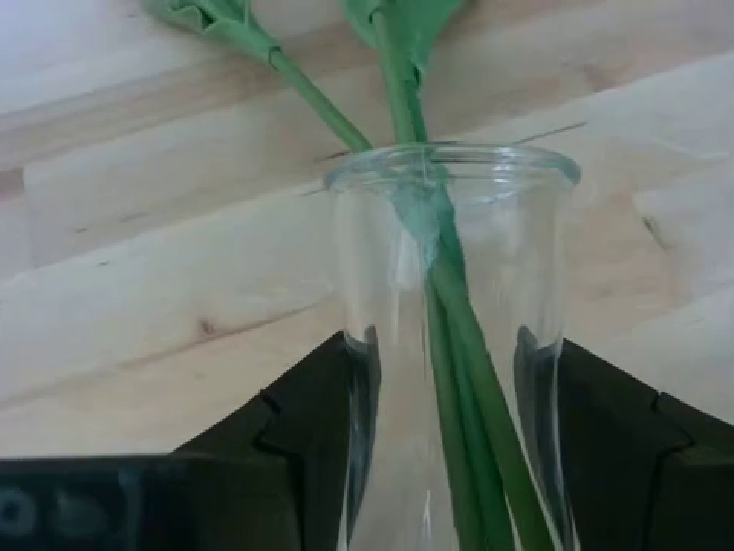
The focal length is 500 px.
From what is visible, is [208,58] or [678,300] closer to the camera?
[678,300]

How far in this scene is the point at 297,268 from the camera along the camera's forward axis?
0.171 meters

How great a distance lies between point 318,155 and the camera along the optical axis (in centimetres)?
18.8

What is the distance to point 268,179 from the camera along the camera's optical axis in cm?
18.5

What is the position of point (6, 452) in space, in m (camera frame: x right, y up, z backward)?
(-0.105, -0.052, -0.154)

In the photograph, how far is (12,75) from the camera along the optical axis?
0.684ft

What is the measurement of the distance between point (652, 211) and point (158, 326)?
0.176 metres

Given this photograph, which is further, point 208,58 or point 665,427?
point 208,58

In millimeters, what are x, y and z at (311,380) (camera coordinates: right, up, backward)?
(-9, -17, -81)

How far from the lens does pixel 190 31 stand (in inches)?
8.43

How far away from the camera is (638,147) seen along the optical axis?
0.602 ft

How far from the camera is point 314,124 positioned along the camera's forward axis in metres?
0.193

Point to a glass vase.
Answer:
(448, 306)

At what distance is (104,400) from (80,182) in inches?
3.20

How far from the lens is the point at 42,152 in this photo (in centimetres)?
19.4

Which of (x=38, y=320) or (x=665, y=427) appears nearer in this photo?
(x=665, y=427)

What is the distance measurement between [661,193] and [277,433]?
17.2 centimetres

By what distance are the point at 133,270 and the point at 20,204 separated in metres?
0.052
